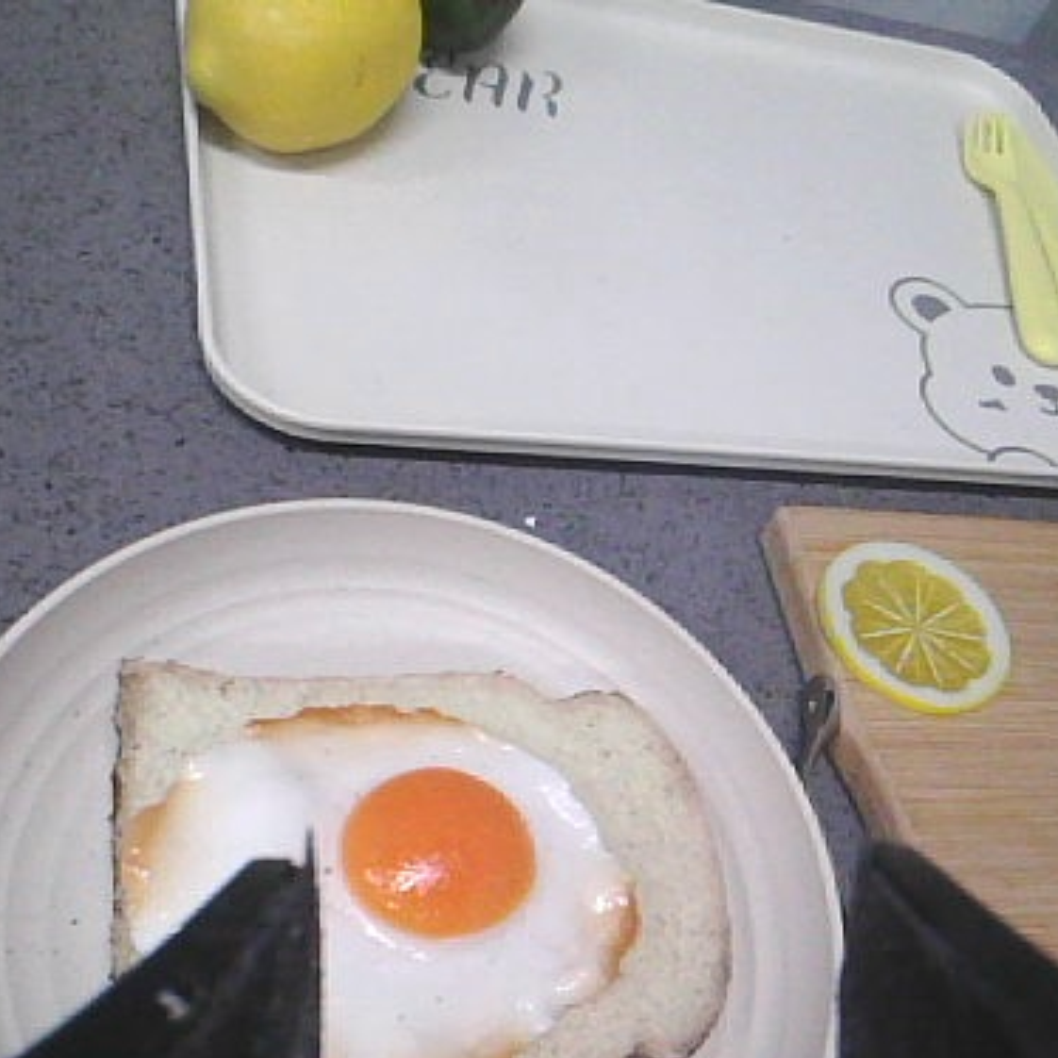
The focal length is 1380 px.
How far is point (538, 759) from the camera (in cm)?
32.2
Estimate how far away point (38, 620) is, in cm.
29.8
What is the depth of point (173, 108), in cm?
45.9
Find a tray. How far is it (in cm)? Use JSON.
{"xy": [660, 227], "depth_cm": 49.7}
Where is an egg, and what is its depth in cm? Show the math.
Position in the image: (471, 884)
Edges: (207, 750), (552, 1021)
Apparent span = sqrt((552 - 207)**2 + (1021 - 750)**2) = 439 px
Actual span ~ 9.2 cm
Depth = focal length * actual span / apparent span = 1380 * 9.2 / 439 = 28.9 cm
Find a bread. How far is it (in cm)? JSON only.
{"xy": [615, 756], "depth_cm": 33.4}
